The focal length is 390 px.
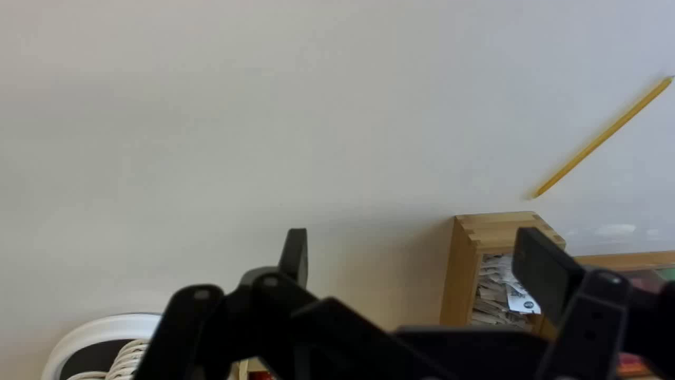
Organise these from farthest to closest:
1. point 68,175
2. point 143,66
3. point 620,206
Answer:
point 620,206 → point 68,175 → point 143,66

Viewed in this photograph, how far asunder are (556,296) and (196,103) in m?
0.316

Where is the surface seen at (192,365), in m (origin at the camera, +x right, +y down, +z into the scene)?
(-0.032, 0.037, 0.084)

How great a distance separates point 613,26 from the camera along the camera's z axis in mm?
338

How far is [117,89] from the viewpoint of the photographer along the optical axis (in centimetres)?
33.5

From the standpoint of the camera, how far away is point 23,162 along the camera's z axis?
1.184 ft

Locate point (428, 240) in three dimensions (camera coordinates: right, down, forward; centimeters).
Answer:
(10.0, 5.5, 43.6)

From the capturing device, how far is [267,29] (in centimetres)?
32.1

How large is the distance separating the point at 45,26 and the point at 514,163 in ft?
1.426

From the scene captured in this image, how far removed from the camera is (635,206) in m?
0.431

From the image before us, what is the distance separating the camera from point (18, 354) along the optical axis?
0.473 m

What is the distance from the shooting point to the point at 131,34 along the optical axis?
316mm

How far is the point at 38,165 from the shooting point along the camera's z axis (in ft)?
1.193

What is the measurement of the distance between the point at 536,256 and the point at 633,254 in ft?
1.392

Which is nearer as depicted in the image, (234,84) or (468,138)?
(234,84)

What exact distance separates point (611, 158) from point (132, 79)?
0.469 meters

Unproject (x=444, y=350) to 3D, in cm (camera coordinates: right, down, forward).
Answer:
(2.4, 3.6, 8.9)

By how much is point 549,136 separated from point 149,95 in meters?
0.378

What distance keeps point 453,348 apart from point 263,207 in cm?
32.8

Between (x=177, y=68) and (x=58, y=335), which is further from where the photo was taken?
(x=58, y=335)

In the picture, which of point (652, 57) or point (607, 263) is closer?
point (652, 57)

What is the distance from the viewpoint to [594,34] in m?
0.340

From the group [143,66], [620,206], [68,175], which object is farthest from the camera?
[620,206]
